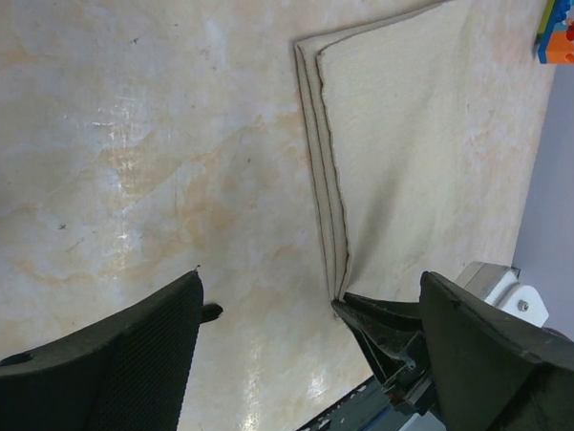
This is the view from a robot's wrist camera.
The lateral offset of the napkin near 426,143 from the gripper fingertips is 11.7 centimeters right.
